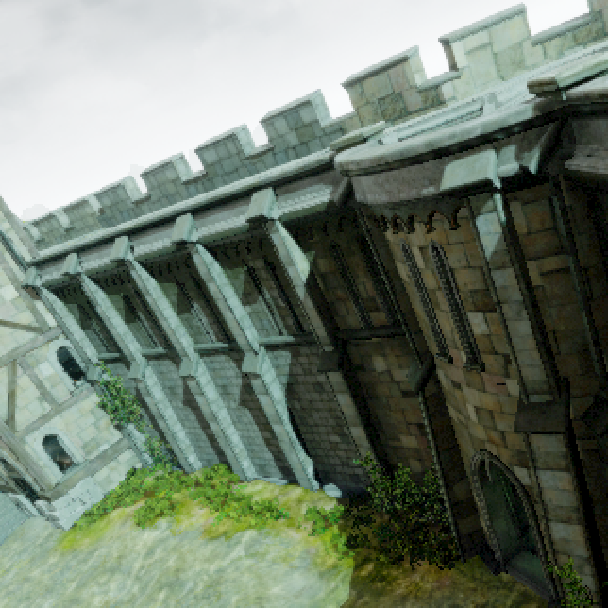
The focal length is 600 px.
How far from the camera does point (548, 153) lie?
828 cm

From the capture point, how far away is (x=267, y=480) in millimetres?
23320

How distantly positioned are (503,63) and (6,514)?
28.7 meters

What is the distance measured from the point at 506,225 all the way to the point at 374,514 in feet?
40.5

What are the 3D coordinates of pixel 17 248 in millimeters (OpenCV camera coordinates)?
(-11299, -1965, 27899)

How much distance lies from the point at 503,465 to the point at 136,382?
1771 centimetres

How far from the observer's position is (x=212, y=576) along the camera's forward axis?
1858cm

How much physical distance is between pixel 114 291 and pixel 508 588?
58.5 ft

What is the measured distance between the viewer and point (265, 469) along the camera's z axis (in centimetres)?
2334

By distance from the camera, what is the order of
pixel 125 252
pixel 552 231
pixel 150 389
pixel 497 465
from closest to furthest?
1. pixel 552 231
2. pixel 497 465
3. pixel 125 252
4. pixel 150 389

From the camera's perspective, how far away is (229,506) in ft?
72.6

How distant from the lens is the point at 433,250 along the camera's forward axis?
10.8 m

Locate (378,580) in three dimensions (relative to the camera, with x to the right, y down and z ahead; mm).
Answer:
(2013, 7592, 15597)

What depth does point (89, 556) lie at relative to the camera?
79.5 ft

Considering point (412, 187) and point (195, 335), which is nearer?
point (412, 187)

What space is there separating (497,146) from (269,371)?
12.9 m

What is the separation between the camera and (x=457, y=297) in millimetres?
10782

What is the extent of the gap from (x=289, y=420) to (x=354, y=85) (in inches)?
409

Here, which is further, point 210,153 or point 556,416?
point 210,153

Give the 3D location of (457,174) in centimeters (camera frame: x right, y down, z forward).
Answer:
(229, -187, 901)

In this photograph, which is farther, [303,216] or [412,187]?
[303,216]

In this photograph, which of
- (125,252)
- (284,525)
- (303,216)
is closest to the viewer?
(303,216)

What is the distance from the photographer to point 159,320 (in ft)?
74.6
